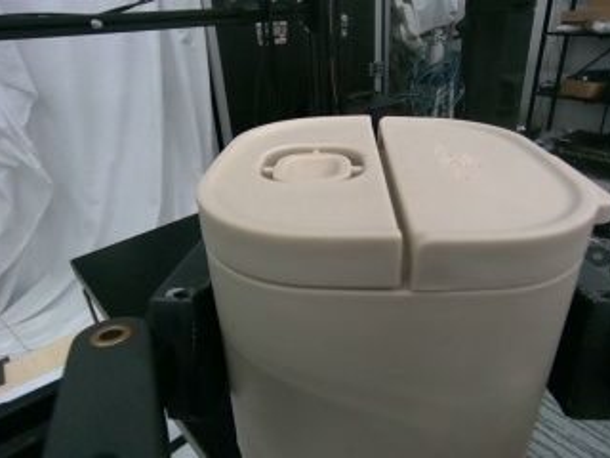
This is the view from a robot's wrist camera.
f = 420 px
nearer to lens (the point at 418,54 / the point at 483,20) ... the point at 483,20
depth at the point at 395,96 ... 2.14 m
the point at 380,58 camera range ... 2.39 m
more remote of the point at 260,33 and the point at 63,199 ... the point at 260,33
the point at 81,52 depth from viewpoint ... 1.51 m
